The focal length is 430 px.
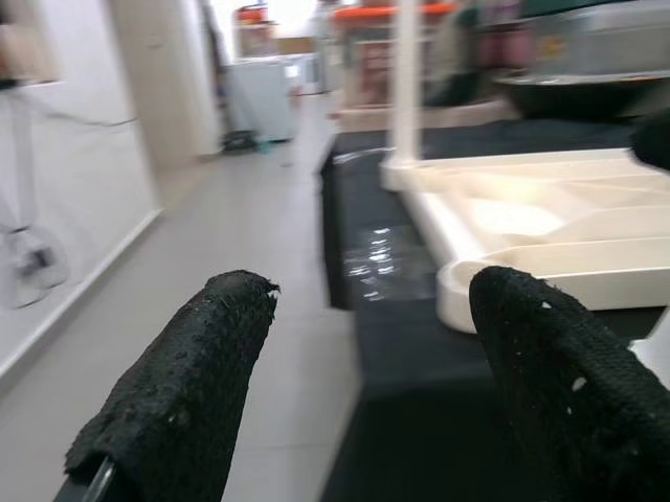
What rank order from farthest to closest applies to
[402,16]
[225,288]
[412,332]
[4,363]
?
[4,363] > [402,16] > [412,332] > [225,288]

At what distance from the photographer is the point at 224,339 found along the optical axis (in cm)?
7.3

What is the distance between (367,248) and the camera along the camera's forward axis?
16.74 inches

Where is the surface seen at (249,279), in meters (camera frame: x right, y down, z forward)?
(-0.019, 0.006, 0.092)

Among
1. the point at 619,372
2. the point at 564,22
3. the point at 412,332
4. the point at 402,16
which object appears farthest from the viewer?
the point at 564,22

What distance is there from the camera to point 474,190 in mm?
535

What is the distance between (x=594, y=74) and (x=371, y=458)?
97.2cm

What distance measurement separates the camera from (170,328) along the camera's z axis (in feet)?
0.234

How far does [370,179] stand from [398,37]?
0.628 ft

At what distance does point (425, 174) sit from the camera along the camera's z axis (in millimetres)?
550

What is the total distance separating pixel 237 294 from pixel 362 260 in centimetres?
32.2

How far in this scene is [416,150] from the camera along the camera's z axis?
22.33 inches

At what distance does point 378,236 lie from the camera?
0.447m

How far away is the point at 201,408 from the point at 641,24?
3.657ft

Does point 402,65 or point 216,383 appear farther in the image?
point 402,65

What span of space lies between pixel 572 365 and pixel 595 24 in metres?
1.037

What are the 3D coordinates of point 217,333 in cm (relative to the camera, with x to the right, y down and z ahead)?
(-2.1, 1.3, 7.2)

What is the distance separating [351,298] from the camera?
34.9 cm

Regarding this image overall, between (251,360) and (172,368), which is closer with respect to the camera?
(172,368)

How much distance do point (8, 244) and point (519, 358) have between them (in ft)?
5.078

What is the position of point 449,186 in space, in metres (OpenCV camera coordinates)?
(0.142, -0.086, 0.545)

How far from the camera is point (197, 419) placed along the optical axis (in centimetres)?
6.1

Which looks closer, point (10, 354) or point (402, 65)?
point (402, 65)
